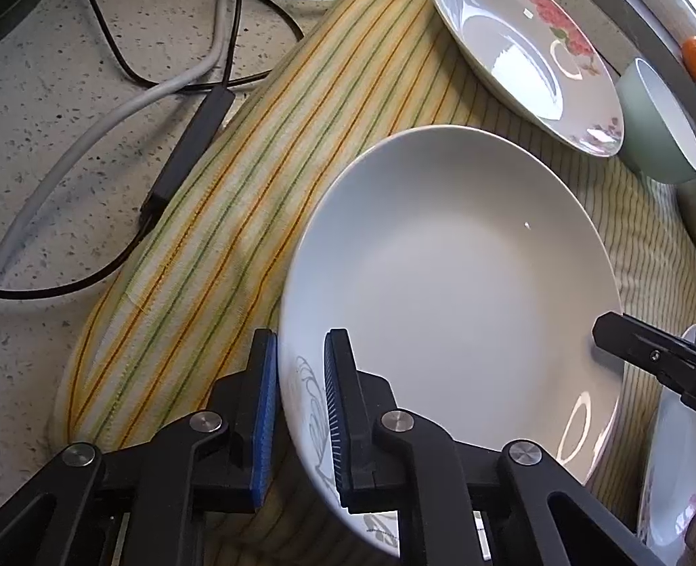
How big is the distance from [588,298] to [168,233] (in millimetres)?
200

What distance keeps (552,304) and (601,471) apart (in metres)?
0.119

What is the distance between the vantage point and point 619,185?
0.263m

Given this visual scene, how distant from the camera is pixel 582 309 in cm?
19.4

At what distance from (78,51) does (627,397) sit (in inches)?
15.53

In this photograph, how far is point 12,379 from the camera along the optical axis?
0.422 ft

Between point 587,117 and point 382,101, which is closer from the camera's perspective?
point 382,101

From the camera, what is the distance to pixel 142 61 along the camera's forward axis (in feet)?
0.589

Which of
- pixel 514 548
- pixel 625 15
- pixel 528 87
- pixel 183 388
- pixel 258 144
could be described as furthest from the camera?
pixel 625 15

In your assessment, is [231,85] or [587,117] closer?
[231,85]

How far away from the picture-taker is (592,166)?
0.254 metres

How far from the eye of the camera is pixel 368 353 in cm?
16.0

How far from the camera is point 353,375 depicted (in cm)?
10.1

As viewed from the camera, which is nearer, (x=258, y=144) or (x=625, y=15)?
(x=258, y=144)

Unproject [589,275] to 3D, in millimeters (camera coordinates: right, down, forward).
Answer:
(127, 0, 193)

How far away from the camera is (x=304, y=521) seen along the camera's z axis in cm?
13.9

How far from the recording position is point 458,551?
5.2 cm

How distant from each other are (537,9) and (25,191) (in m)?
0.370

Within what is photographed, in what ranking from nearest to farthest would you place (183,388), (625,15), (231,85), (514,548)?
(514,548) < (183,388) < (231,85) < (625,15)

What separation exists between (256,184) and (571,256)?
0.524 ft

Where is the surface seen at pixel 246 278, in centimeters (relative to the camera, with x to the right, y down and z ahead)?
(-3.7, -0.1, 14.7)

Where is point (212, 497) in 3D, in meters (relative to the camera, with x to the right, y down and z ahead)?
(-0.024, 0.041, 0.067)

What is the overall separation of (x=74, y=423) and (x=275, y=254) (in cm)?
9.8
